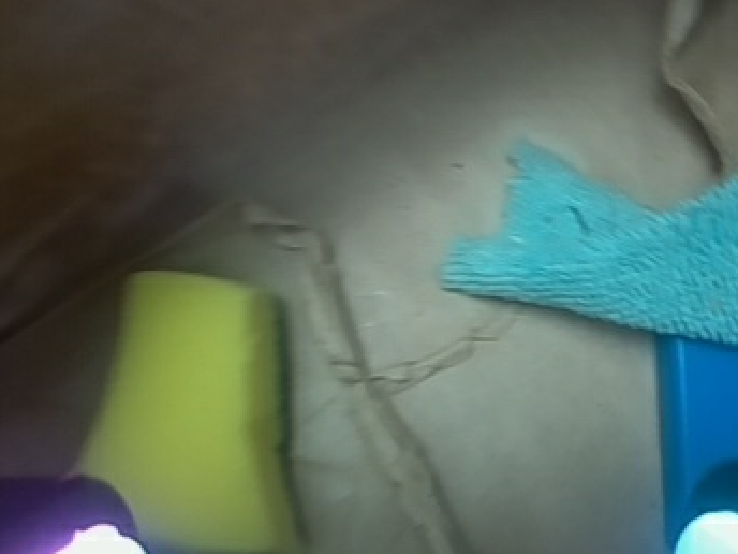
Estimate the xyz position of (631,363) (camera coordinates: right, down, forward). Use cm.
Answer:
(5.9, 2.0, 15.7)

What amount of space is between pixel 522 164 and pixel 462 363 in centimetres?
5.0

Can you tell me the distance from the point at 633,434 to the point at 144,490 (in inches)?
4.06

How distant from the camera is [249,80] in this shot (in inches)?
6.53

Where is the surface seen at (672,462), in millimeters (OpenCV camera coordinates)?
(64, 39, 147)

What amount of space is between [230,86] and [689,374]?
0.392 ft

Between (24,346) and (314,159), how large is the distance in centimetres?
8.4

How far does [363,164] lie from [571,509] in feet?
0.308

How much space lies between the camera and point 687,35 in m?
0.164

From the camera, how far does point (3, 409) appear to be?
168mm

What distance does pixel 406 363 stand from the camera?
0.164m

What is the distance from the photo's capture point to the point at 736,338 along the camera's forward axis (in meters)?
0.138

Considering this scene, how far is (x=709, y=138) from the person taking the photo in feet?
0.530

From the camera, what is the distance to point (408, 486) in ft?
0.515

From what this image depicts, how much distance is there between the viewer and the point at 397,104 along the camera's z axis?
177 millimetres

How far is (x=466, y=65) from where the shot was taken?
176 mm

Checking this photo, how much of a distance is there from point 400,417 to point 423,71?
0.085 meters

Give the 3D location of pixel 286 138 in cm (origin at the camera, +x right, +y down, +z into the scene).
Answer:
(-2.1, -3.5, 17.8)
